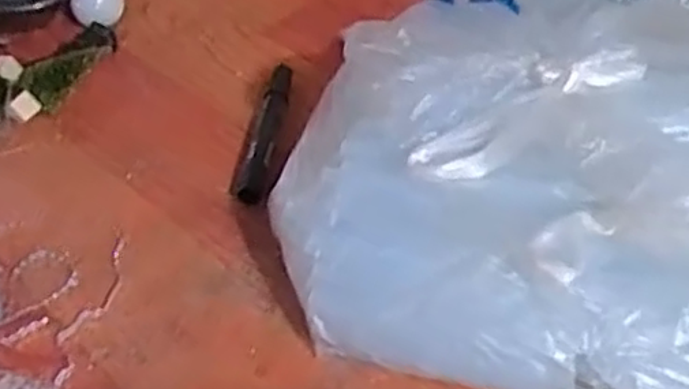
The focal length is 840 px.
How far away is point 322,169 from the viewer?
0.418m

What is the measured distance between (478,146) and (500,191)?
2.5cm

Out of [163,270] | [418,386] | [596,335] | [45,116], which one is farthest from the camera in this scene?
[45,116]

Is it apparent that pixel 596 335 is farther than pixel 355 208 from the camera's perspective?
No

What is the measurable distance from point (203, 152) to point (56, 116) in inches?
4.22

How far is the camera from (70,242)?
0.451 metres

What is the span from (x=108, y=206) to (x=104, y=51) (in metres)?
0.157

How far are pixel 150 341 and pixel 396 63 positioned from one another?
18.6 centimetres

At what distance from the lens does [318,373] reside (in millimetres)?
399

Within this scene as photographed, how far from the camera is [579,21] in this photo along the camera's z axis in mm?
468

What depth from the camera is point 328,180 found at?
1.357 ft

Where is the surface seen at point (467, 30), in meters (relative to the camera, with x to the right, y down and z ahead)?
(0.066, -0.088, 0.459)

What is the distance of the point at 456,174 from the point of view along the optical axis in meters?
0.391

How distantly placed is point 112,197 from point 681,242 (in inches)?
11.89

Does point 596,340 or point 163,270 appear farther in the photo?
point 163,270

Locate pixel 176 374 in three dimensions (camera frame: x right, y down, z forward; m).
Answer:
(-0.079, 0.085, 0.397)

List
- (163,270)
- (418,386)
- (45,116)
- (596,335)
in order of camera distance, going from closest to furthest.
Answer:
(596,335) < (418,386) < (163,270) < (45,116)

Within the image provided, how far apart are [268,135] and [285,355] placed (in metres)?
0.161

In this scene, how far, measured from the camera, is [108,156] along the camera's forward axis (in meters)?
0.508

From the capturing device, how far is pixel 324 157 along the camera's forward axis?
1.384 feet

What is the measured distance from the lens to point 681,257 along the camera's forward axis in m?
0.367

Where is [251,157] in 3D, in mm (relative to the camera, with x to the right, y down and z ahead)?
(-56, -22, 509)

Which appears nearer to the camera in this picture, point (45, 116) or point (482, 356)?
point (482, 356)
